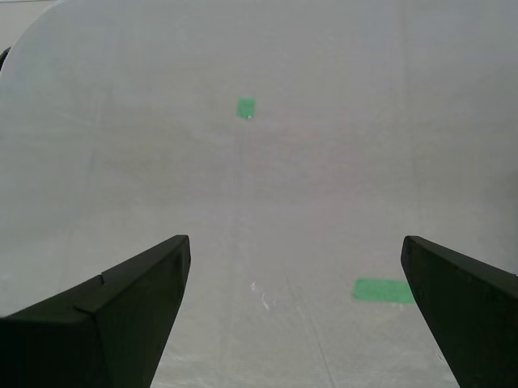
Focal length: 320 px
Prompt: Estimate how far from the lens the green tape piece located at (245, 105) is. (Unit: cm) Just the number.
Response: 34.8

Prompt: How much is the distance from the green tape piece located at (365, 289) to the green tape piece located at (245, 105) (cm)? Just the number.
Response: 22.4

